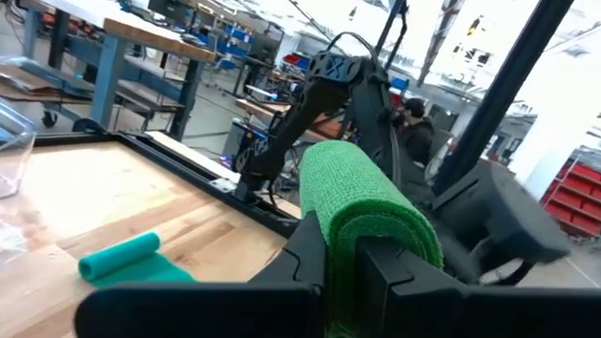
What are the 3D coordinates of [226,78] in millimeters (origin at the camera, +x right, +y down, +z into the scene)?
(-1222, -1489, 5119)

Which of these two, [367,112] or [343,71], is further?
[343,71]

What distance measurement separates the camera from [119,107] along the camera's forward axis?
1.80m

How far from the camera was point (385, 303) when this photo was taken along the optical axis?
60 mm

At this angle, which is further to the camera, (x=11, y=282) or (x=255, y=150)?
(x=255, y=150)

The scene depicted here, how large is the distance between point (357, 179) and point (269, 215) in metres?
0.60

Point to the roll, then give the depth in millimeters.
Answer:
[362, 201], 84 millimeters

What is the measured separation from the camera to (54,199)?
1.620 ft

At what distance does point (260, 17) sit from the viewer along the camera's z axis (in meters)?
4.81

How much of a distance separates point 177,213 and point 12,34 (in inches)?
151.22

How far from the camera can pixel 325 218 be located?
0.09 metres

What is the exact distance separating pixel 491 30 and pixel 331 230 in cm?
538.5

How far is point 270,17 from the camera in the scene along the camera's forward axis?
4803 mm

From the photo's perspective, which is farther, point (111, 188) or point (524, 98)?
point (524, 98)

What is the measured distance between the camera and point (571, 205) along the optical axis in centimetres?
468.6

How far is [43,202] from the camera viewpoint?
18.75 inches

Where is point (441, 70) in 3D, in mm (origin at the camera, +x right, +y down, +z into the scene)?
(2123, -1490, 4637)

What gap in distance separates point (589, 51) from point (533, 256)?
218.22 inches
